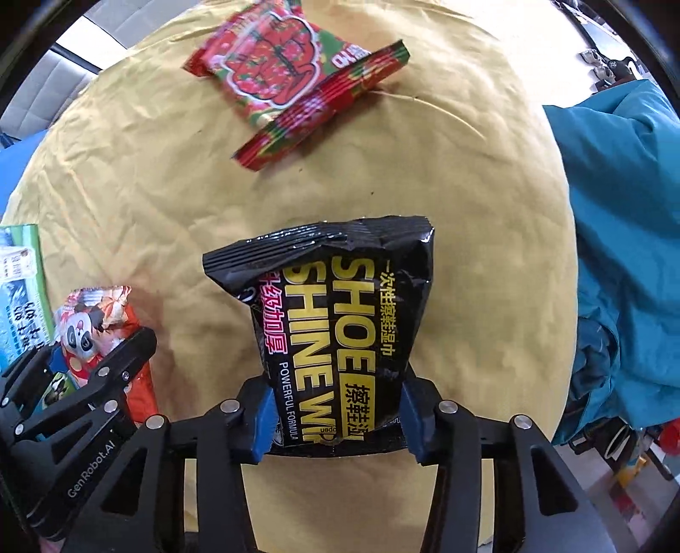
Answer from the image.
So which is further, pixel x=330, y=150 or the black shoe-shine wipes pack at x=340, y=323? As for pixel x=330, y=150 and the black shoe-shine wipes pack at x=340, y=323, the farther away is pixel x=330, y=150.
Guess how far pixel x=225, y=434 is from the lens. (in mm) From the viewpoint of this photo, pixel x=225, y=434 is 61 millimeters away.
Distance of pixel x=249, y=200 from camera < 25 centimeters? yep
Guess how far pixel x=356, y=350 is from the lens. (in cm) Pixel x=356, y=350 sits 8.8 centimeters from the camera.
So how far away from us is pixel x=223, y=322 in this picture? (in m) Pixel x=223, y=322 appears at a camera distance of 0.121 meters.
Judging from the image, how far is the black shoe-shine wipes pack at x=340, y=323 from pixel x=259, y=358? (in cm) A straight line from the black shoe-shine wipes pack at x=340, y=323 to pixel x=259, y=358 would be 6.1 centimeters long.
